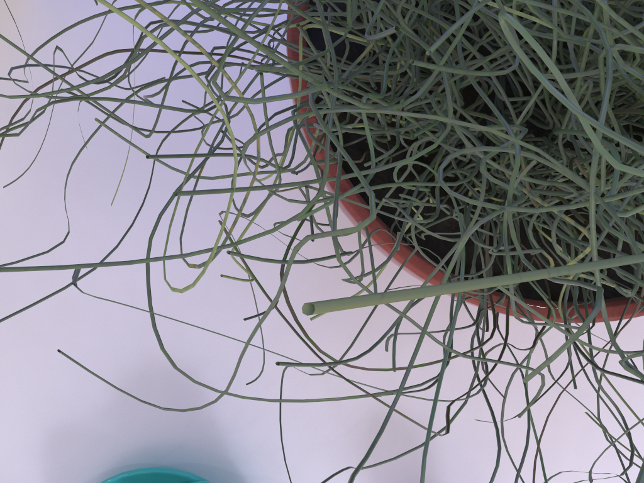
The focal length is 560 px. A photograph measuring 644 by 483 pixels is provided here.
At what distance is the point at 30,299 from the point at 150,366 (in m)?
0.08

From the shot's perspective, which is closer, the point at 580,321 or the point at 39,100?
the point at 580,321

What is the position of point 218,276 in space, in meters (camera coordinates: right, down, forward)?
(-0.06, 0.02, 0.33)

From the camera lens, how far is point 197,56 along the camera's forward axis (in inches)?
13.1

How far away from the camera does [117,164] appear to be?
13.1 inches

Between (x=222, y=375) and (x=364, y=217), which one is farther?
(x=222, y=375)

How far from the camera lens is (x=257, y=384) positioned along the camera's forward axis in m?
0.33

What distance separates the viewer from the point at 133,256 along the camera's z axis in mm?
331

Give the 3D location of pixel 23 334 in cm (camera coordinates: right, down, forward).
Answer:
(-18, 6, 33)

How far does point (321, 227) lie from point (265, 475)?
151 mm

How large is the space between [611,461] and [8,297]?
1.22ft

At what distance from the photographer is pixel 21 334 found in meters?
0.33

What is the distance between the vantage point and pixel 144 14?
0.33 meters

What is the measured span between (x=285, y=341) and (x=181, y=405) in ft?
0.24

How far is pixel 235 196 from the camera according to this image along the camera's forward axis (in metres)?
0.33

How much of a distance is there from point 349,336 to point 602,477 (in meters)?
0.17

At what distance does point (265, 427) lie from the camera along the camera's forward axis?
33cm

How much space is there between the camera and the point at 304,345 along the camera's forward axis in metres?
0.33

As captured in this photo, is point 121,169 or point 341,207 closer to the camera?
point 341,207

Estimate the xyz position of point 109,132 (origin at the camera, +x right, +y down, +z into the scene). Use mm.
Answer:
(-127, -65, 332)

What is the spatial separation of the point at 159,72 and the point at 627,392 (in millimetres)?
338
